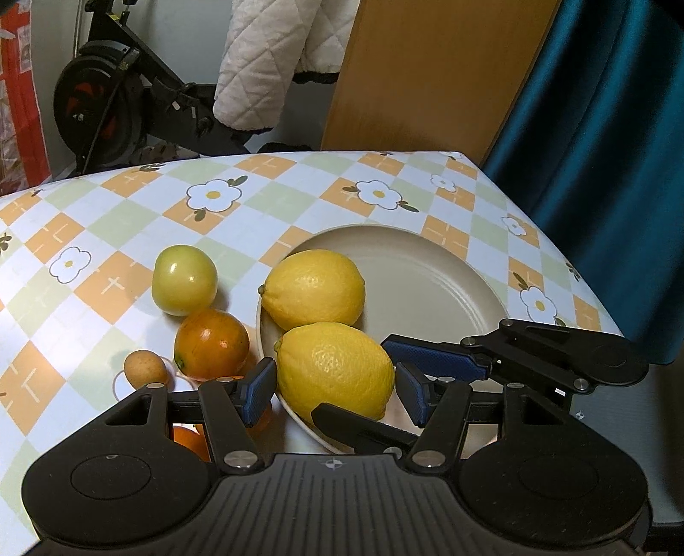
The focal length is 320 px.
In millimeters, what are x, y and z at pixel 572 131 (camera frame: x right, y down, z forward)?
(400, -266, 375)

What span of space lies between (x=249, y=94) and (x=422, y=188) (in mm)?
442

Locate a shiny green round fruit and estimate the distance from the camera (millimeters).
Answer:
(185,280), 179 millimeters

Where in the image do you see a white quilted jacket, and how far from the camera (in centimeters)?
(265, 64), 51.6 centimeters

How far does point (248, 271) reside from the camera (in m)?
0.241

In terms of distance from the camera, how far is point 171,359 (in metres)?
0.183

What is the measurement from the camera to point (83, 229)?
0.226m

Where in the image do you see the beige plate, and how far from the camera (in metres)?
(428, 282), 0.261 metres

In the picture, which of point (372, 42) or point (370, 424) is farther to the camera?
point (372, 42)

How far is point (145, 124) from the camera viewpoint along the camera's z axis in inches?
32.87

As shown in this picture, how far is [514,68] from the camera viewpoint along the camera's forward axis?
0.382 m

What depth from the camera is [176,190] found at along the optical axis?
0.283 m

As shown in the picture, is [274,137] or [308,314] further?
[274,137]

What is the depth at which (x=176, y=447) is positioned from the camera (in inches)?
2.30

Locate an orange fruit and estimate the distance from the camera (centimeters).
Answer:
[212,344], 15.9 centimeters

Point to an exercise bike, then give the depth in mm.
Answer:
(107, 107), 713 mm

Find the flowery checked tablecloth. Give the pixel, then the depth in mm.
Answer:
[299, 197], 313 mm

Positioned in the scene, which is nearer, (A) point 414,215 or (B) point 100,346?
(B) point 100,346

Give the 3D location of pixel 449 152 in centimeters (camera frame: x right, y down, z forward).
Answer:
(20.8, -24.7, 51.3)

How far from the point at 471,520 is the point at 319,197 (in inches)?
12.34

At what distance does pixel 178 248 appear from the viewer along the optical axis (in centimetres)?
18.5

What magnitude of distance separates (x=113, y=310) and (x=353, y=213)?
0.236 meters

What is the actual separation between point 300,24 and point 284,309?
597mm
